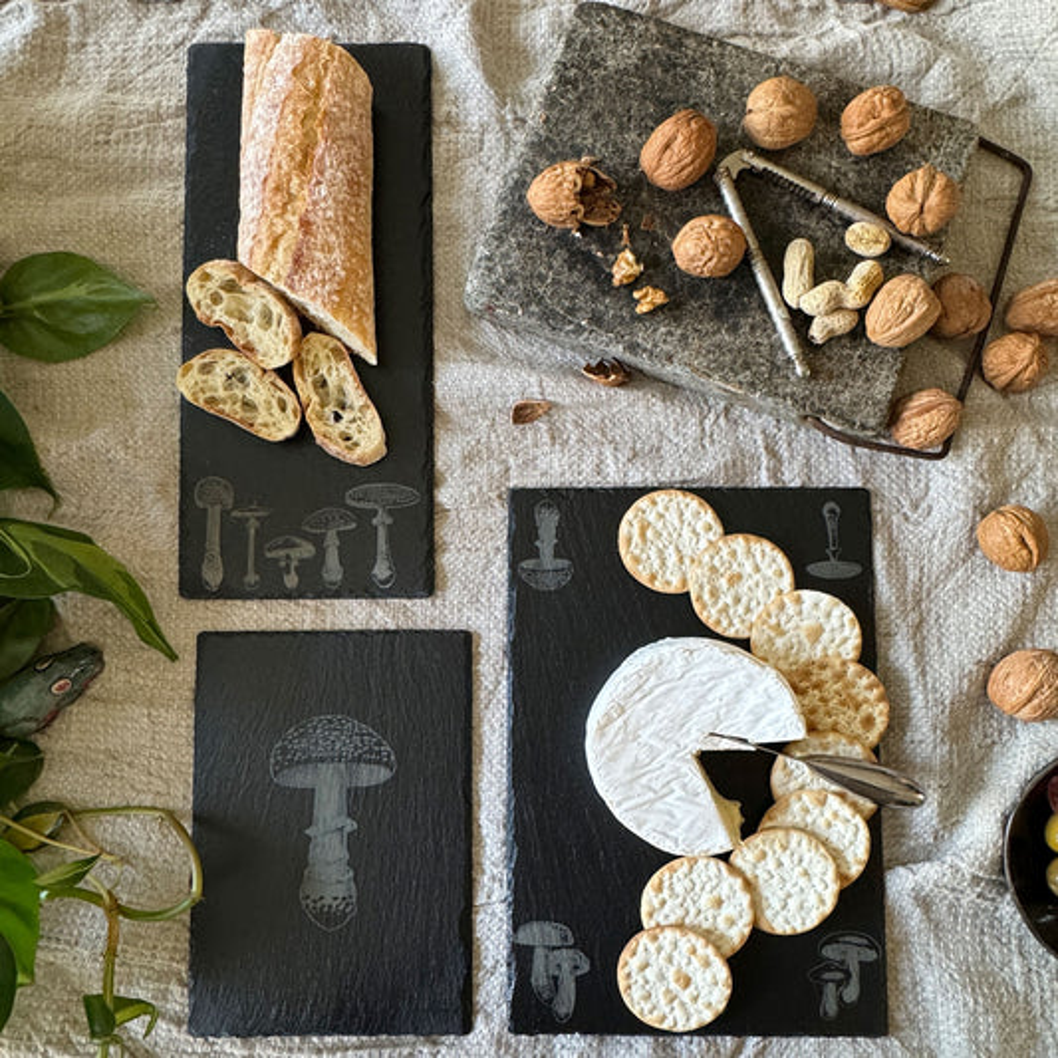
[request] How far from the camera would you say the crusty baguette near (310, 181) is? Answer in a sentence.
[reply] It's about 935 mm away.
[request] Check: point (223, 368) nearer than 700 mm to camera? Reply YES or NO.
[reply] NO
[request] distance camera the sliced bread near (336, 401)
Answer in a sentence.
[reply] The depth is 958 mm.
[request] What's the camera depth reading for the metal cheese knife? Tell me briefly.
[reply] Estimated at 909 mm.
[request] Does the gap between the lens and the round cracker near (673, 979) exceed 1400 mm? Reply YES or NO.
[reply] NO
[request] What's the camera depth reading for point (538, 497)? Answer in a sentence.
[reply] Its depth is about 962 mm.
